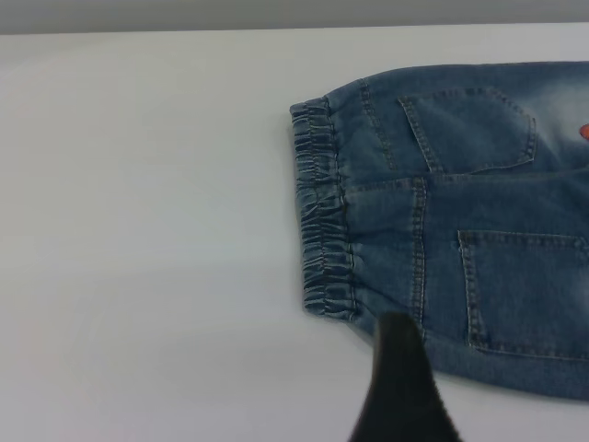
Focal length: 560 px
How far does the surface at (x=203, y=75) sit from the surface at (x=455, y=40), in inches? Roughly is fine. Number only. 12
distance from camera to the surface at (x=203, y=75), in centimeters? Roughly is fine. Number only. 66
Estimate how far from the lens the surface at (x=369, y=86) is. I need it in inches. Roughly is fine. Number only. 24
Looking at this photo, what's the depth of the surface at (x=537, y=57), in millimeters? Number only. 689
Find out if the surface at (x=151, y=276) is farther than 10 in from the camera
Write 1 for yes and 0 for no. 1
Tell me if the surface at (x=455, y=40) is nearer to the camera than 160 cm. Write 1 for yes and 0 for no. 1
